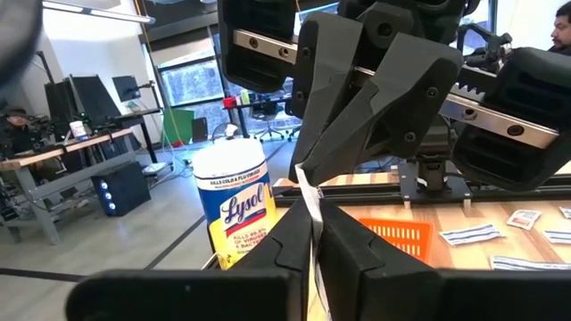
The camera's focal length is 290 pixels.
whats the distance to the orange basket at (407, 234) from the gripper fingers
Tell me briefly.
Estimated at 38.0 centimetres.
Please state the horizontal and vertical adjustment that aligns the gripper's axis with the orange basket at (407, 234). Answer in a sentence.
It's 17.1 centimetres right and 19.6 centimetres down in the gripper's frame.
